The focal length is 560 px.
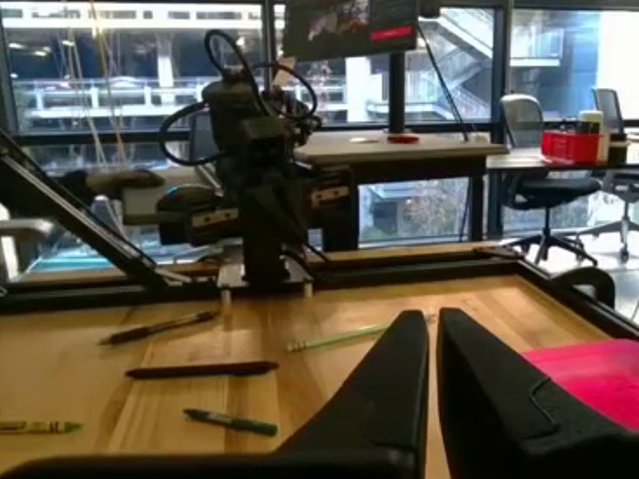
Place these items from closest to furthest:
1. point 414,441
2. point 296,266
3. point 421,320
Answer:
point 414,441
point 421,320
point 296,266

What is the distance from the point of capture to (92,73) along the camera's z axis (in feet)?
11.08

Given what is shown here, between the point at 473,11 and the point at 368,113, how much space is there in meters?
0.94

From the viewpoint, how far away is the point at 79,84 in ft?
11.09

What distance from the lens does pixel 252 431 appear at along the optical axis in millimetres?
457

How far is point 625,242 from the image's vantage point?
3.39 metres

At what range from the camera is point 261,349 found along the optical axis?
0.60 meters

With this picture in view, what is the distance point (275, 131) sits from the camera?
1.926 feet

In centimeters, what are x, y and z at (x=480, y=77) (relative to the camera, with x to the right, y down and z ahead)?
(102.5, -103.2, 350.9)

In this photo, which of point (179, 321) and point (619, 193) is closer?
point (179, 321)

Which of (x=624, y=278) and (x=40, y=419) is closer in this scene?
(x=40, y=419)

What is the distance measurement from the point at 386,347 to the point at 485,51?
12.309 feet

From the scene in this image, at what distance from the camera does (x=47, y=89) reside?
338.1cm

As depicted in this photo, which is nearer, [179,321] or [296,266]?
[179,321]

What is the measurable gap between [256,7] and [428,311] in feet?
10.15

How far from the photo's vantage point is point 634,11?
348.3 centimetres

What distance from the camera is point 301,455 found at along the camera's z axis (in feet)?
0.12

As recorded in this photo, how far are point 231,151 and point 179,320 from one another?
8.18 inches

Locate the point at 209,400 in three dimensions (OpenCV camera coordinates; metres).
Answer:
(-0.095, 0.141, 0.506)

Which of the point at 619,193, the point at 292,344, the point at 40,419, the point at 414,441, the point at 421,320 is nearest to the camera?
the point at 414,441

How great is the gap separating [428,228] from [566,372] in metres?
2.98

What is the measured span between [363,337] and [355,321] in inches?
1.61

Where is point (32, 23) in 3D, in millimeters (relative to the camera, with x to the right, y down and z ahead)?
(-1591, -1205, 3291)
